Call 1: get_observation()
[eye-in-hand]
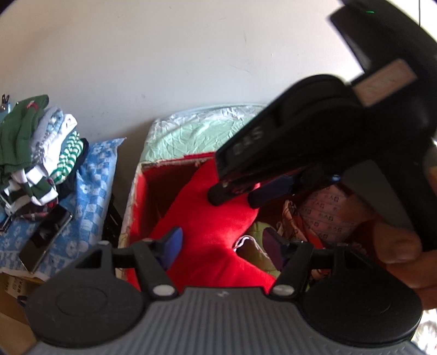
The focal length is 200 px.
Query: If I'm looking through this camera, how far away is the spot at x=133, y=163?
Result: about 64.3 cm
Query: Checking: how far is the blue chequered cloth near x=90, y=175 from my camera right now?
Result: about 39.4 cm
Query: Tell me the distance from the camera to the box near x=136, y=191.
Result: about 17.6 cm
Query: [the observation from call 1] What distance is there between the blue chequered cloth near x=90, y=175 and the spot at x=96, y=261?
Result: about 40.4 cm
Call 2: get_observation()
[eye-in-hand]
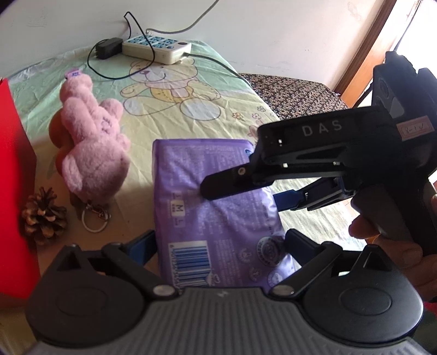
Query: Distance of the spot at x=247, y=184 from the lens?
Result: about 12.7 cm
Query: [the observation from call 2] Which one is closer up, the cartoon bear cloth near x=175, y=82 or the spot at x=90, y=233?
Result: the spot at x=90, y=233
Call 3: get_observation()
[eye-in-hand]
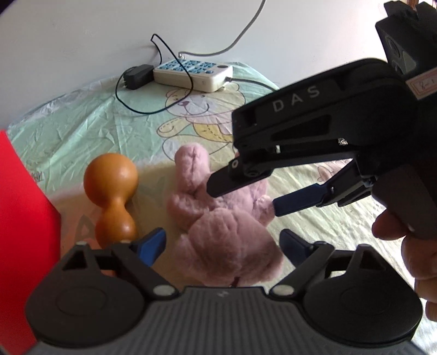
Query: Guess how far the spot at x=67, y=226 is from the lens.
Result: about 16.8 cm
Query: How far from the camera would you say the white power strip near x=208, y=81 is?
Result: about 33.6 cm
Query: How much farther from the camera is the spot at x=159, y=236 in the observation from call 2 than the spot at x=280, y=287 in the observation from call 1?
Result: 5.9 cm
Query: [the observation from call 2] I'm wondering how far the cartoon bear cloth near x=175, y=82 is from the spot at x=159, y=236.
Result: about 31.1 cm
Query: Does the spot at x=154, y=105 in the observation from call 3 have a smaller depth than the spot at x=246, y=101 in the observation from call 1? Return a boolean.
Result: true
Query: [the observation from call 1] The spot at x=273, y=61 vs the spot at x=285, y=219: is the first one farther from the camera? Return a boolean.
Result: true
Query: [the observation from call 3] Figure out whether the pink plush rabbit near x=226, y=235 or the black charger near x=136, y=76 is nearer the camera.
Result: the pink plush rabbit
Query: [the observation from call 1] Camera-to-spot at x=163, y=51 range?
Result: about 42.7 cm
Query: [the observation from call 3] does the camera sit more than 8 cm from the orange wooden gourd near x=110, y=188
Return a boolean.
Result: true
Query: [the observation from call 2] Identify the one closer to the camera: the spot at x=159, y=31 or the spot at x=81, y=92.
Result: the spot at x=81, y=92
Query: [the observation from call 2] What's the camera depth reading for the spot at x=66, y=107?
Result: about 13.2 cm
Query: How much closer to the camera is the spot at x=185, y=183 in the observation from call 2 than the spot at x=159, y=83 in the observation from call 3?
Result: 24.4 cm
